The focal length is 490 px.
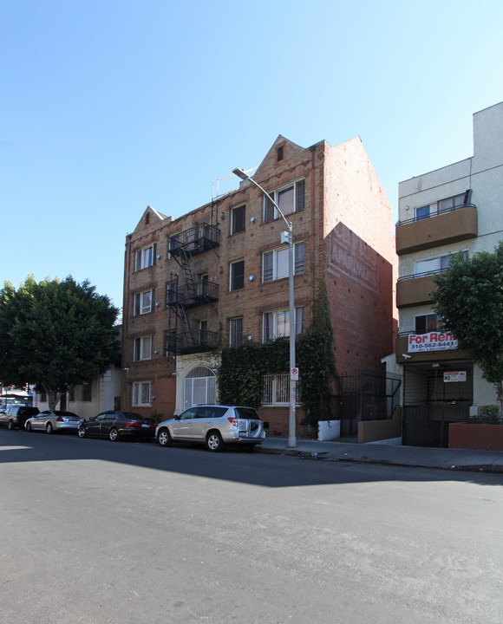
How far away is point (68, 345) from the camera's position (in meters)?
28.3

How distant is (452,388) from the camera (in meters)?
23.4

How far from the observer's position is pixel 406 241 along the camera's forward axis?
22.5m

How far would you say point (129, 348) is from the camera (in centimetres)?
3122

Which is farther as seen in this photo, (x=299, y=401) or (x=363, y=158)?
(x=363, y=158)

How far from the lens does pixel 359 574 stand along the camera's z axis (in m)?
4.55

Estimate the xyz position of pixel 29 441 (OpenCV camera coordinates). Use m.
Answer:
(-8.48, 4.96, 18.77)

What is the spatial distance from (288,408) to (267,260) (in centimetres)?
722

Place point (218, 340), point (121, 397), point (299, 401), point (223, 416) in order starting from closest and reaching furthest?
point (223, 416) < point (299, 401) < point (218, 340) < point (121, 397)

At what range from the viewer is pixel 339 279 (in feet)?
72.7

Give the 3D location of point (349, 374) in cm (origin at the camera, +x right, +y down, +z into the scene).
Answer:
(435, 280, 2183)

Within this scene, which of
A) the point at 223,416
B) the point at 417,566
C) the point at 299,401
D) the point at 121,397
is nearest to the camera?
the point at 417,566

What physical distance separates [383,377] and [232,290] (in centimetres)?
852

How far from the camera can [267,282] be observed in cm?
2334

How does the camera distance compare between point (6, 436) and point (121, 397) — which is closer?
point (6, 436)

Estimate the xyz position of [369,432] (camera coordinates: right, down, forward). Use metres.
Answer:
(4.54, 4.61, 18.80)

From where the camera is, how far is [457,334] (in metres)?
16.3

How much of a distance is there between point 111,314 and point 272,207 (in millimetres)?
13418

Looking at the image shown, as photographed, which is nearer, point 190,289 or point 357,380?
point 357,380

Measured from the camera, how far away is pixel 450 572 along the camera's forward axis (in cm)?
461

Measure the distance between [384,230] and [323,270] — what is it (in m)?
8.71

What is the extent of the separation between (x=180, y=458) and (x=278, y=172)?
50.4 ft

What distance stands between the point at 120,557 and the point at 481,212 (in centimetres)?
2050
